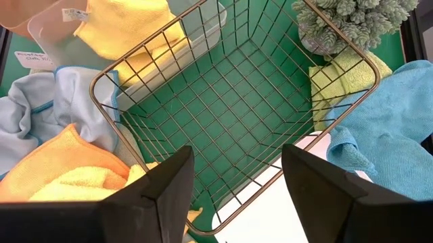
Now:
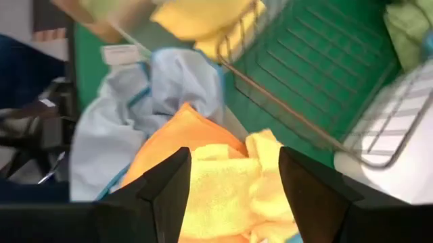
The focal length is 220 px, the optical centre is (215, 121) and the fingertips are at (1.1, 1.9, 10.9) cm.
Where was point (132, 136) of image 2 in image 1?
[18, 144]
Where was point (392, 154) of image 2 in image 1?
[222, 221]
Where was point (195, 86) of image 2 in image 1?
[81, 110]
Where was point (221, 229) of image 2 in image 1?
out of view
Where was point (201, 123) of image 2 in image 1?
[81, 145]
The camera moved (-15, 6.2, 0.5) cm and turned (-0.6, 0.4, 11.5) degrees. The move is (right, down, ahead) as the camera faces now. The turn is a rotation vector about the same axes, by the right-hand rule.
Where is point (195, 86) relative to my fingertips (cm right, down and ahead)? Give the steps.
Same point in image 1: (81, 110)
Lens distortion: small
Without the rotation = (81, 110) rotated by (0.6, -0.4, -11.5) degrees = (79, 135)
Parallax in x = 79 - 195 = -116 px
Pixels from centre = 79 - 215 = -136 px
Depth = (focal length * move right - pixels from centre * move ahead) / parallax = (220 * (-15) - (-136) * 0.5) / (-116) = (-3300 - (-68)) / (-116) = -3232 / (-116) = 27.9 cm
Right of the camera = (x - centre x) * depth / focal length = (195 - 215) * 27.9 / 220 = -2.5 cm
Down from the camera = (y - centre y) * depth / focal length = (86 - 121) * 27.9 / 220 = -4.4 cm
Offset = (right, down, depth) - fingertips = (-2.5, -4.4, 27.9) - (1.1, 1.9, 10.9) = (-3.6, -6.3, 17.0) cm
Would closing now pinch that exact spot? no
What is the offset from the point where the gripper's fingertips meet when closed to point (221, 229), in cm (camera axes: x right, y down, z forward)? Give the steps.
Same point in image 1: out of view, so can't triangulate
Estimated depth ≈ 27.4 cm
Right of the camera ≈ 0.8 cm
Down from the camera ≈ 13.6 cm
Offset = (right, down, depth) - fingertips = (0.8, 13.6, 27.4) - (1.1, 1.9, 10.9) = (-0.3, 11.7, 16.5) cm
Would closing now pinch that exact spot? no
